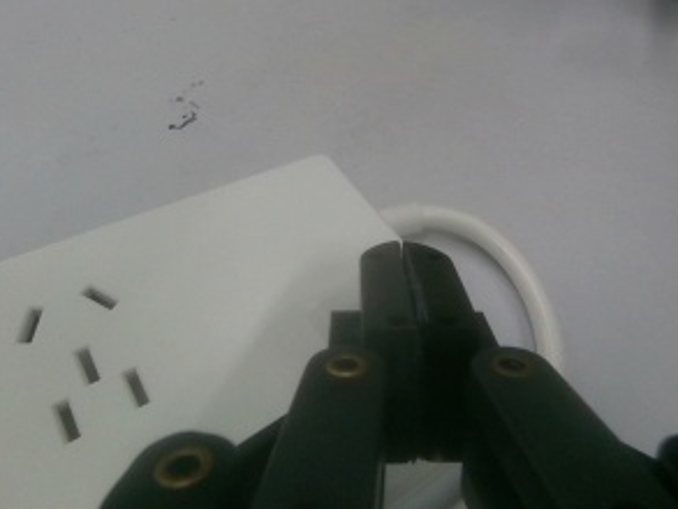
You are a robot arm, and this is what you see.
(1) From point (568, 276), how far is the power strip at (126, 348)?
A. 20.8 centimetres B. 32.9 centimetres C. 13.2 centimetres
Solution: C
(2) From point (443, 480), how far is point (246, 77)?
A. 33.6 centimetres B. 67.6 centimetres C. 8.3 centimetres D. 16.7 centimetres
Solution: D
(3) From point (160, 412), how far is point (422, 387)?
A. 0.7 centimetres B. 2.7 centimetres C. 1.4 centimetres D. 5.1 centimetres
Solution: D
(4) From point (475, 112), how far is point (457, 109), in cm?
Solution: 0.8 centimetres.
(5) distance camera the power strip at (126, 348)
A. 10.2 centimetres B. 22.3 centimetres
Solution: A
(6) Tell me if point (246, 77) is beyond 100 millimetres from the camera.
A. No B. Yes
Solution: B
